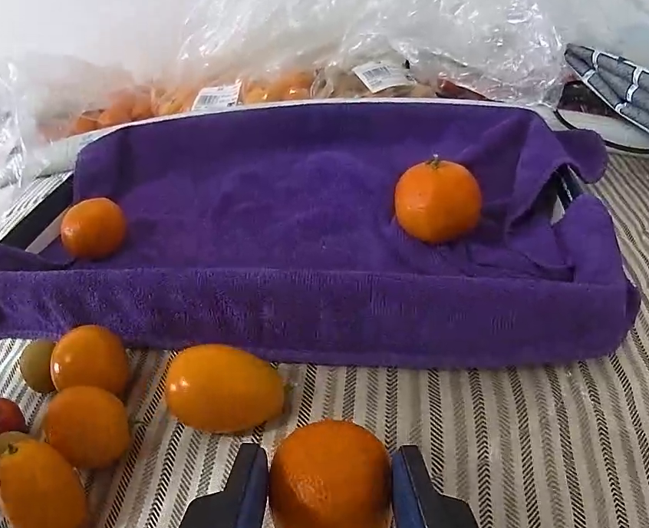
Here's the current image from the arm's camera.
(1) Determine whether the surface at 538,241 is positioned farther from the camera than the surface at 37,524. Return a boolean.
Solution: True
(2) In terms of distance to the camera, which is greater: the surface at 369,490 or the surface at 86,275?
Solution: The surface at 86,275
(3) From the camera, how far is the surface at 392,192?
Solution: 26.9 cm
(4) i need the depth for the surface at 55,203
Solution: 29.8 cm
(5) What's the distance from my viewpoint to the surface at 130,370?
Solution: 19.4 cm
